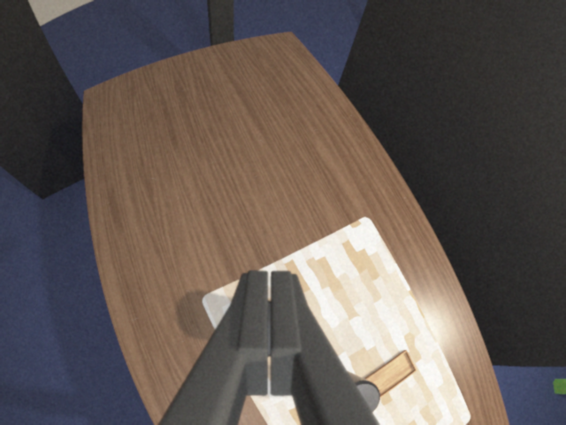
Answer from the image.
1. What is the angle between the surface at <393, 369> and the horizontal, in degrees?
1
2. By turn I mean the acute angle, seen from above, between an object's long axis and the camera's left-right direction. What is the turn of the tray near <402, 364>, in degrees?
27
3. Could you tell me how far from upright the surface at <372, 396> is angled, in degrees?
90
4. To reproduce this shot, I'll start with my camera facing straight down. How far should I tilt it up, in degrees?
23
